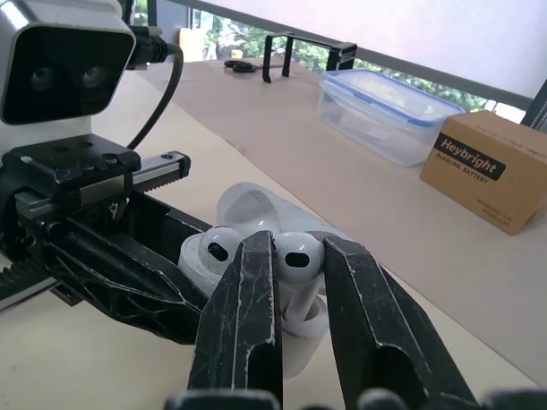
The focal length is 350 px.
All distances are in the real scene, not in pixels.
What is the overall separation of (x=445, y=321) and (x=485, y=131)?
0.23 meters

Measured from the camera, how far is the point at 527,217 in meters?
0.36

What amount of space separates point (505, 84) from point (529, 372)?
0.64 m

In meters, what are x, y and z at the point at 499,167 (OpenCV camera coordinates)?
(0.241, -0.040, 0.368)

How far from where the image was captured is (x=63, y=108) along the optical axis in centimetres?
11.9

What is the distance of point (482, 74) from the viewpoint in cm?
71.0

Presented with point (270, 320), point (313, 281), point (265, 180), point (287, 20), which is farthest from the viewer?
point (287, 20)

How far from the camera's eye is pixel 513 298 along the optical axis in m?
0.30

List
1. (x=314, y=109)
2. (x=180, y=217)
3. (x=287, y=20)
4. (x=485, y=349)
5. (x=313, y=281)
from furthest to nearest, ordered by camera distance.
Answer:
(x=287, y=20), (x=314, y=109), (x=485, y=349), (x=180, y=217), (x=313, y=281)

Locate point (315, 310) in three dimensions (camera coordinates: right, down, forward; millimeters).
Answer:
(13, 33, 108)

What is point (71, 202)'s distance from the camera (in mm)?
121

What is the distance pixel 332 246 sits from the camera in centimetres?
9.0

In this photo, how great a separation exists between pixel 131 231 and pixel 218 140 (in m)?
0.33

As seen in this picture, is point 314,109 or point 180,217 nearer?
point 180,217

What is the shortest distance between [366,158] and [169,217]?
1.264ft

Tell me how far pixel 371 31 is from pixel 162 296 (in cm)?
89.1

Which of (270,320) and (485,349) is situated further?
(485,349)

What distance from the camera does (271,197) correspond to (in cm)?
12.1

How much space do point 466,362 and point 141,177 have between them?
24.9 cm

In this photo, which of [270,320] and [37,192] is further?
[37,192]

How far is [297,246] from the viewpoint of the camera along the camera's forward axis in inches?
3.63

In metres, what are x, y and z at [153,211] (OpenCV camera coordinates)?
(-0.050, 0.003, 0.144)

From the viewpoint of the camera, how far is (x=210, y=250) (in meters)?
0.11
